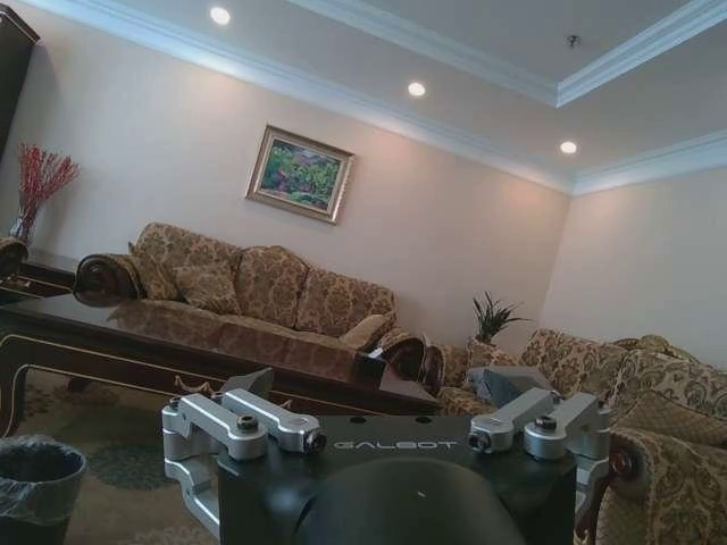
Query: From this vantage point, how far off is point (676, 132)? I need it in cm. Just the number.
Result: 310
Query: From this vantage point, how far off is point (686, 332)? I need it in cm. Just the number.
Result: 285
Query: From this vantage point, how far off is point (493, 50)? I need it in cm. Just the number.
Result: 292
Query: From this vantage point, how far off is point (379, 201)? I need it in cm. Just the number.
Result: 396
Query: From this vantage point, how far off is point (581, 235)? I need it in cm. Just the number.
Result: 410
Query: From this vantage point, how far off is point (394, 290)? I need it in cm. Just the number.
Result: 401
